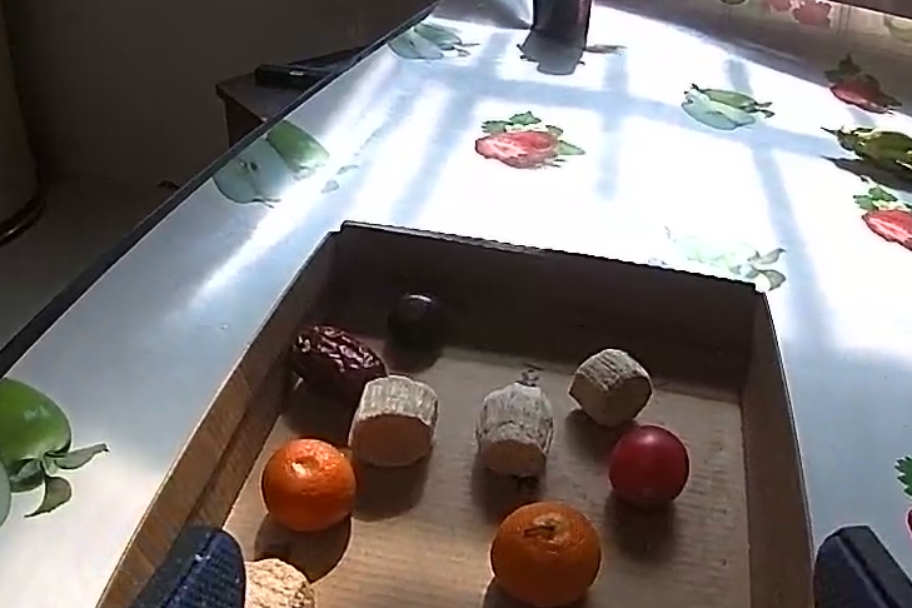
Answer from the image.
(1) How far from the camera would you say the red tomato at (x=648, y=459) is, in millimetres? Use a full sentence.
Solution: Relative to the camera, the red tomato at (x=648, y=459) sits at a depth of 269 mm.
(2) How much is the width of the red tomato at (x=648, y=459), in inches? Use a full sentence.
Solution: The true width of the red tomato at (x=648, y=459) is 1.2 in.
